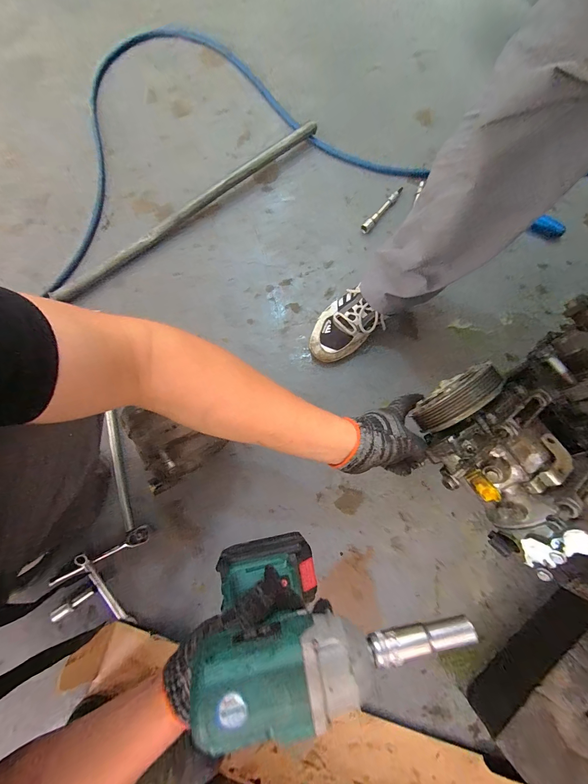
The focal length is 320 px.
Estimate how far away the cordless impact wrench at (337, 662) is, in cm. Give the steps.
Opposite edges: (202, 642), (477, 642)
Actual span across the view ≈ 27.6 cm
Span in the image = 477 - 202 = 275 px
Depth = focal length · actual span / span in the image = 320 · 27.6 / 275 = 32.1 cm
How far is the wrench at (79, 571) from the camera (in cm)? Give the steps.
Opposite edges: (48, 583), (152, 531)
Actual span across the view ≈ 20.6 cm
Span in the image = √((152 - 48)² + (583 - 531)²) = 116 px
Depth = focal length · actual span / span in the image = 320 · 20.6 / 116 = 56.8 cm
